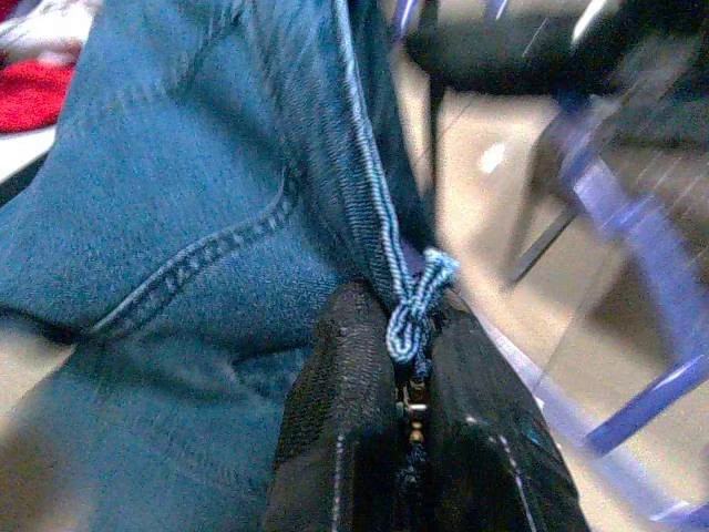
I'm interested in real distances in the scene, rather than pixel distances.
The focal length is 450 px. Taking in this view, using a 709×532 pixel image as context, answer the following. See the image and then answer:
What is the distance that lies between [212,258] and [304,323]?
0.029m

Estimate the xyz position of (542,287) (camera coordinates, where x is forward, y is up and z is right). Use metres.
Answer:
(0.952, -0.040, 0.392)

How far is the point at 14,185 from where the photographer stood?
29.1 centimetres

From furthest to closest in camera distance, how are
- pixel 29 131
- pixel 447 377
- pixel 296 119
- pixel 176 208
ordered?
1. pixel 29 131
2. pixel 176 208
3. pixel 296 119
4. pixel 447 377

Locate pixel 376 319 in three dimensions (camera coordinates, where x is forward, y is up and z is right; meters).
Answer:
(0.075, -0.009, 0.003)

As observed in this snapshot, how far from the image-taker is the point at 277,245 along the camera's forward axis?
11.4 centimetres

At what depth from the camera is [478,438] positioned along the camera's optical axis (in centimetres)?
5.8

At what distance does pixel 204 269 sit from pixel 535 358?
86.6 centimetres

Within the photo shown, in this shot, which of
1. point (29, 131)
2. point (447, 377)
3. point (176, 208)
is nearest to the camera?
point (447, 377)

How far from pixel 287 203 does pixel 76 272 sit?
0.228ft

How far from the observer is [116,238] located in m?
0.129

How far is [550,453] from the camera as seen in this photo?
6.1 cm

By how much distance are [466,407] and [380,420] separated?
0.47 inches

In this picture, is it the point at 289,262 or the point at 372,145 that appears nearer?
the point at 372,145

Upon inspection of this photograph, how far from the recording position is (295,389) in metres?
0.070

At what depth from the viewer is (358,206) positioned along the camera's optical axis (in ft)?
0.263

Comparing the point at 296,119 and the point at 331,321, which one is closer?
the point at 331,321

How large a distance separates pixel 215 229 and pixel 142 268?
1.02 inches

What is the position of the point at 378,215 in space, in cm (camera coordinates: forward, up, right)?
(7.9, 0.9, 0.4)

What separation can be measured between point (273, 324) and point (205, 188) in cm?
4.2

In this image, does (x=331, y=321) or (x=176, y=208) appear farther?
(x=176, y=208)

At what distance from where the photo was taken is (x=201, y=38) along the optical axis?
131 mm

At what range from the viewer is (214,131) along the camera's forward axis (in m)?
0.127
